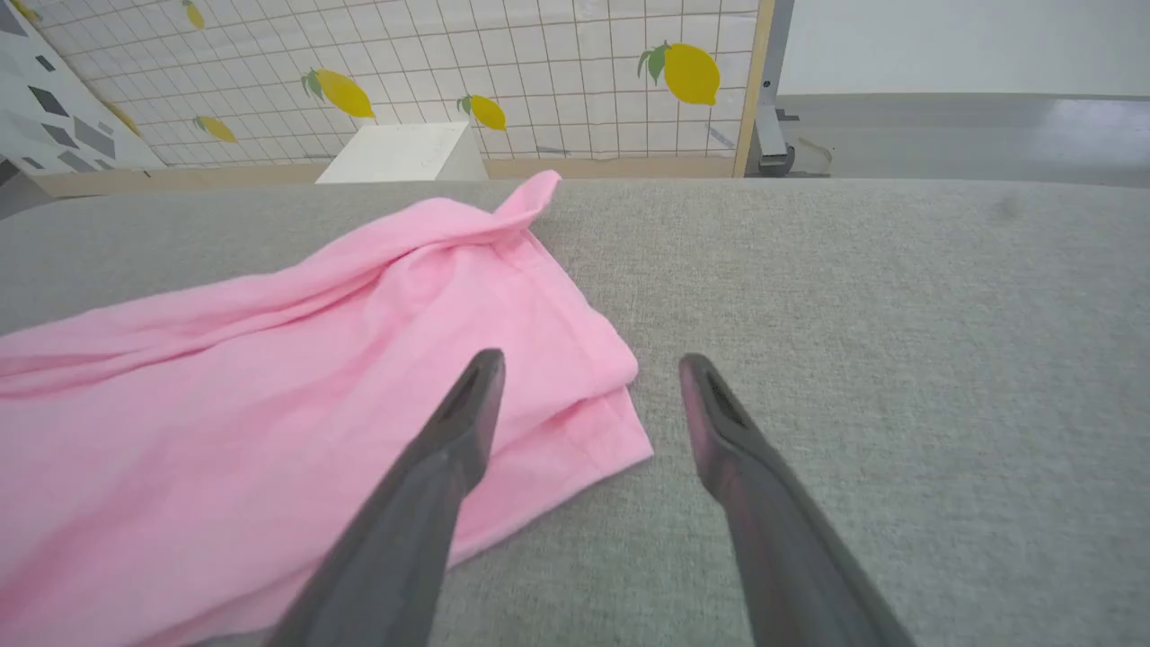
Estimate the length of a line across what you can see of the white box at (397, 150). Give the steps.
True span ~ 24.6 cm
Edge pixels: (339, 152), (479, 149)
Span in pixels = sqrt((479 - 339)**2 + (152 - 149)**2) = 140 px
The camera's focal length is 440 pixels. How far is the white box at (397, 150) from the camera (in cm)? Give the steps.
Distance from the camera = focal length * true span / span in pixels = 440 * 24.6 / 140 = 77.3 cm
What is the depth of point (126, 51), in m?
0.772
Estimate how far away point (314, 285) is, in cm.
19.6
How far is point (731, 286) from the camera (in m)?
0.199
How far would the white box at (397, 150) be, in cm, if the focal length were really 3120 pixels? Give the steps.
Distance from the camera = focal length * true span / span in pixels = 3120 * 24.6 / 140 = 548.2 cm
